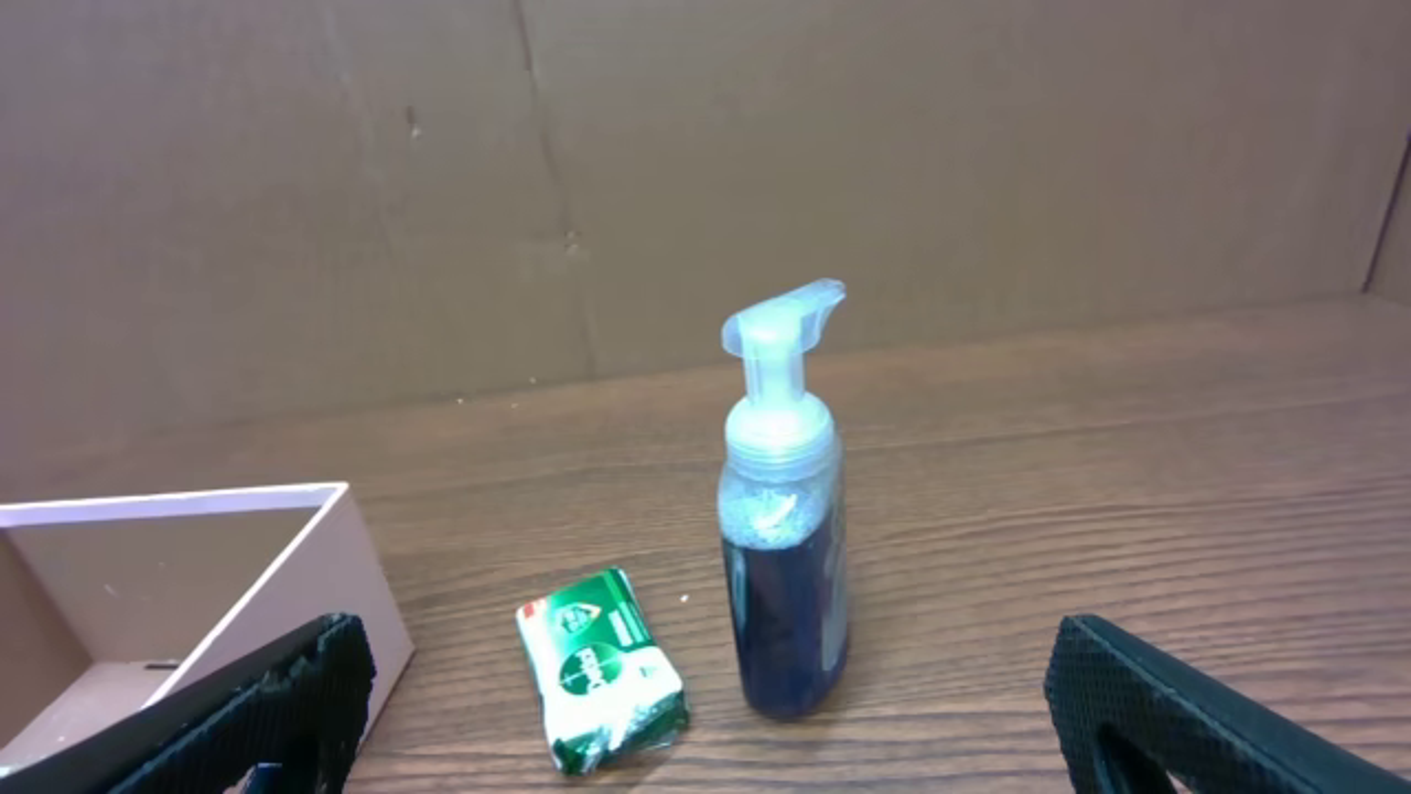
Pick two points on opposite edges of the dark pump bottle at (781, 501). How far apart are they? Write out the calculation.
Real span: about 17.5 cm
Opposite edges: (780, 296), (783, 720)
Apparent span = sqrt((783 - 780)^2 + (720 - 296)^2) = 424 px
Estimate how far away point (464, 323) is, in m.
0.618
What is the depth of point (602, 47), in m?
0.523
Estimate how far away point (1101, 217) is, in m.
0.576
